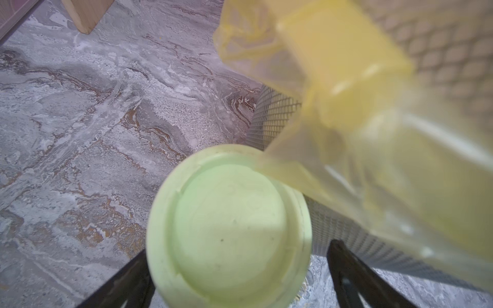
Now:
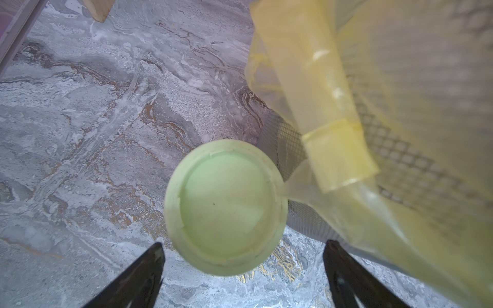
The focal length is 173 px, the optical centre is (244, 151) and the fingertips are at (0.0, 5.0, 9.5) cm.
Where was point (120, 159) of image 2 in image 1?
[94, 166]
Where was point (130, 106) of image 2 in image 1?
[110, 112]
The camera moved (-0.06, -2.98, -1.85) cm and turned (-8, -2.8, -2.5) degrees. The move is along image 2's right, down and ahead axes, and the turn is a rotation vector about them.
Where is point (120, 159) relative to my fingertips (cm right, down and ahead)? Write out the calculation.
Same point in image 1: (94, 166)
Lens distortion: small
With the camera's turn undone = (94, 166) rotated by (8, 2.8, 2.5) degrees = (108, 136)
Disparity in y = 136 - 159 = -23 px
Pixels from centre = 136 - 151 = -15 px
Depth = (focal length · move down - pixels from centre · move ahead) / disparity = (173 · (-2.98) - (-15) · (-1.85)) / (-23) = (-515.54 - 27.75) / (-23) = -543.29 / (-23) = 23.6 cm
Right of the camera = (x - centre x) · depth / focal length = (120 - 244) · 23.6 / 173 = -16.9 cm
Down from the camera = (y - centre y) · depth / focal length = (159 - 151) · 23.6 / 173 = 1.1 cm
From the fingertips = (right, down, depth) - fingertips = (-16.9, 1.1, 23.6) - (0.0, 5.0, 9.5) = (-16.9, -3.9, 14.1) cm
Between the fingers? no
